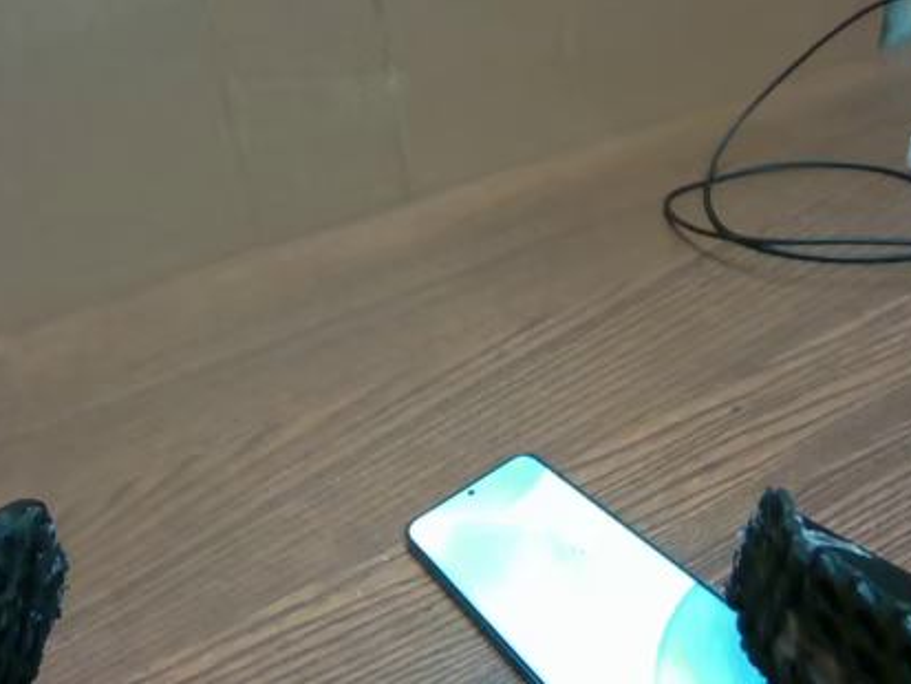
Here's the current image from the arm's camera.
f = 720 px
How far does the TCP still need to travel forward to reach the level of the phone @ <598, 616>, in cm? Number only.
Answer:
11.4
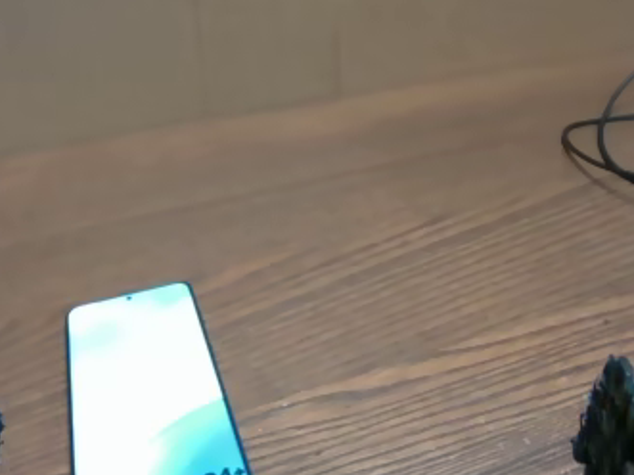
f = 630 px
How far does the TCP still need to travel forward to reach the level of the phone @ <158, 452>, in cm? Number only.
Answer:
12.5
